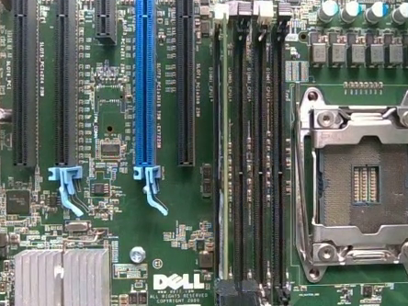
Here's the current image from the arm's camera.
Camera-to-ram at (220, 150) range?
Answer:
190mm
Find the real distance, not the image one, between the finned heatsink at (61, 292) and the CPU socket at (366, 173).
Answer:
170mm
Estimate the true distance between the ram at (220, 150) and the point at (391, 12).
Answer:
121mm
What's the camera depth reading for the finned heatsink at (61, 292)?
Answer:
184mm
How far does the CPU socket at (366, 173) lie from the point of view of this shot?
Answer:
190mm
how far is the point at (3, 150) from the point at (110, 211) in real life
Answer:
64mm
